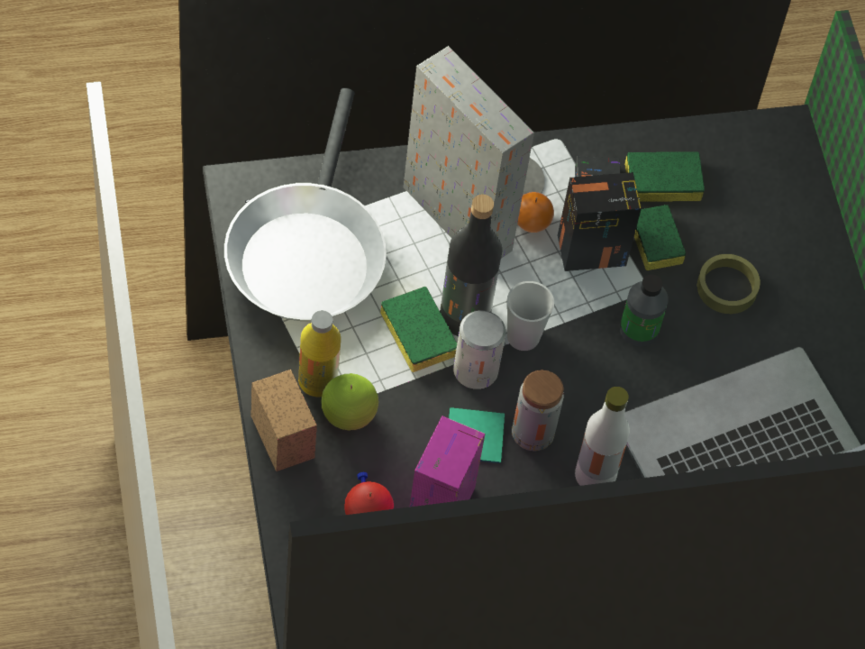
Are the camera and the jar at <538, 410> more than 200cm apart?
yep
Please compare pixel <574, 122> and the cup at <528, 314> and say which is nearer to the camera.
the cup at <528, 314>
The box at <465, 148> from pixel <378, 499>, distance?
around 52cm
is the camera less than 190cm away from the bottle at <644, 311>
nope
does the box at <465, 148> sit further than 100cm away from the lens
yep
Work out how far the bottle at <644, 311> is from the jar at <538, 410>.
around 25cm
Is pixel <378, 74> less than 200cm out from the lens?
nope
Tell me the distance between the camera and pixel <664, 251>.
around 375cm
